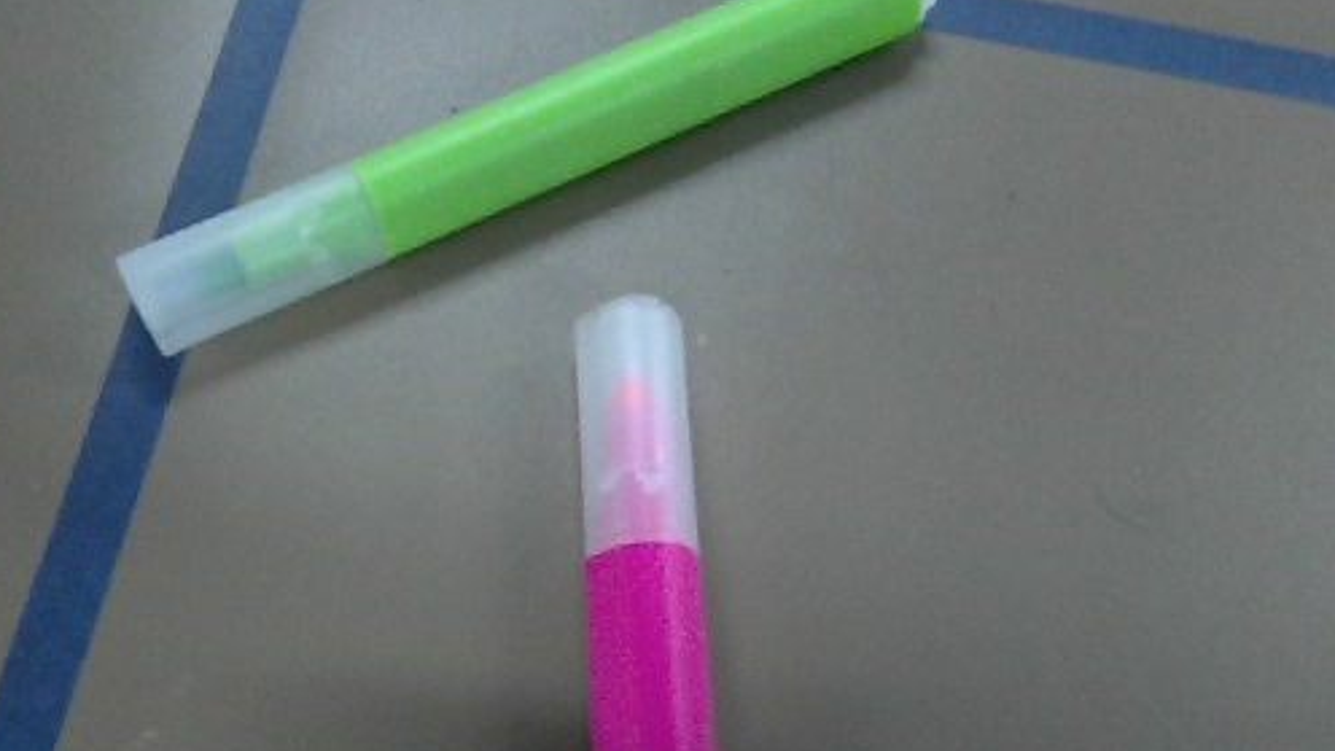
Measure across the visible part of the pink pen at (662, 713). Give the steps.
Physical size ≈ 1.5 cm
Edges: (593, 716), (711, 711)
Size in pixels = √((711 - 593)² + (716 - 711)²) = 118 px
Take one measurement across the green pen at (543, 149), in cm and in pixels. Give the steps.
Physical size ≈ 1.5 cm
Edges: (517, 90), (558, 184)
Size in pixels = √((558 - 517)² + (184 - 90)²) = 103 px
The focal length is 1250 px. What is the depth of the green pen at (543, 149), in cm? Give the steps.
Depth = focal length · physical size / size in pixels = 1250 · 1.5 / 103 = 18.2 cm
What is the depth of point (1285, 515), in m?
0.178
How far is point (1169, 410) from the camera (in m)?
0.183
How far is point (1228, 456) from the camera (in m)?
0.181
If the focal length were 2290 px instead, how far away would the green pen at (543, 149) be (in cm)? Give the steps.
Depth = focal length · physical size / size in pixels = 2290 · 1.5 / 103 = 33.3 cm
